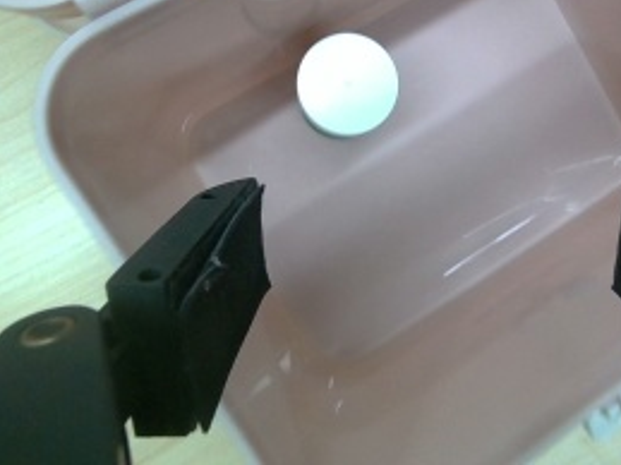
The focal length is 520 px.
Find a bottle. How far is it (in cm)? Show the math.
Pixel: (346, 85)
Opposite edges: (324, 38), (370, 130)
Size in the image = sqrt((370 - 324)**2 + (130 - 38)**2) = 103 px
Real size ~ 4.0 cm
Distance = focal length * real size / size in the image = 520 * 4.0 / 103 = 20.2 cm
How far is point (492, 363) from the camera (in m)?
0.196
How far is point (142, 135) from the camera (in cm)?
19.5
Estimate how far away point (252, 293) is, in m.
0.091
